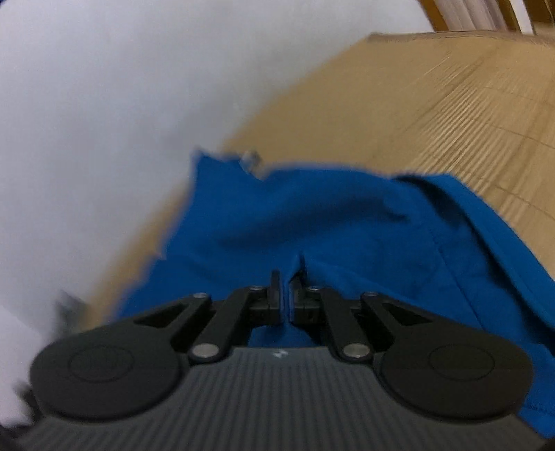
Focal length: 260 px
Query: How far away from the viewer does the surface at [434, 133] sit? Use metres.
Result: 0.186 meters from the camera.
Query: The surface at [101, 79] — depth? Use metres.
Result: I'd estimate 0.373 meters.
Query: What is the depth value of the surface at [117, 203]? Use metres.
Result: Estimated at 0.537 meters.
Query: Looking at this photo, is the surface at [178, 62] farther from the camera than the surface at [297, 73]?
Result: no
Query: From the camera's point of view, is the surface at [122, 162] or the surface at [463, 112] farther away?
Result: The surface at [122, 162] is the farther one.
